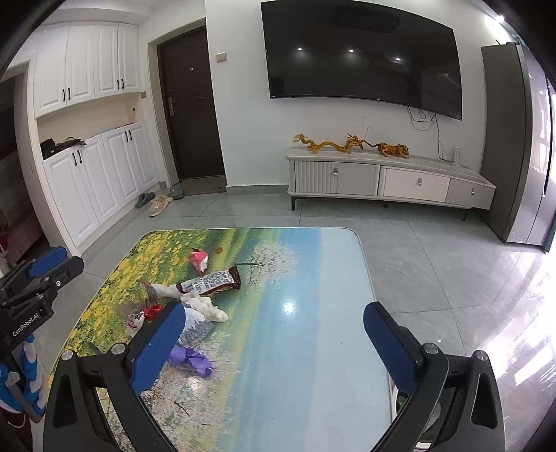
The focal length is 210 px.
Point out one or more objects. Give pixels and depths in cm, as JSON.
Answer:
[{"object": "brown snack wrapper", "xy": [212, 280], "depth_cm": 33.2}, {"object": "white tissue", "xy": [209, 308], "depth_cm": 29.8}, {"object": "purple scrap", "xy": [193, 360], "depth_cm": 22.5}]

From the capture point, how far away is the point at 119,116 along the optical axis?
1.70 meters

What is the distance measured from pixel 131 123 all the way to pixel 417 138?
3047 millimetres

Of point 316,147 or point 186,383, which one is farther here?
point 316,147

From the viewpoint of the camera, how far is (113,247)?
4.598 feet

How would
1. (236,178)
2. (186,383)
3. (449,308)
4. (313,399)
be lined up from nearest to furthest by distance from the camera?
(313,399)
(186,383)
(449,308)
(236,178)

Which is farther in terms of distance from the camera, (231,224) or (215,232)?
(231,224)

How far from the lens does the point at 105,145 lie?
1.44 meters

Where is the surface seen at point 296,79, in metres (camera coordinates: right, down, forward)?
(0.156, -1.134, 1.172)

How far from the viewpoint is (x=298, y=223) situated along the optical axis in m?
1.41

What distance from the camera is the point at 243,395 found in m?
0.21

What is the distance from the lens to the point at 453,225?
1231mm

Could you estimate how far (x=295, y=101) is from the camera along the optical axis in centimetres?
132.4

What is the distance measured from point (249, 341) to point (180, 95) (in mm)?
2726

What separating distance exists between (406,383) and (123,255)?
1.71m

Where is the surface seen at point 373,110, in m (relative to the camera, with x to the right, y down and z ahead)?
(0.733, -0.979, 1.249)

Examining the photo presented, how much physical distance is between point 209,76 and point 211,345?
100.25 inches

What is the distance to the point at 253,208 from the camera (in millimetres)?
1646
